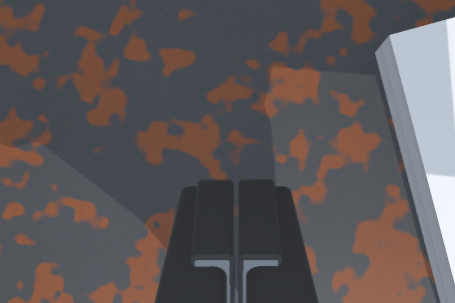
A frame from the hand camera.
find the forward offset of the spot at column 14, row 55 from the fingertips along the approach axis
about 0.025 m
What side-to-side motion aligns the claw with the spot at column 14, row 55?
left 0.038 m
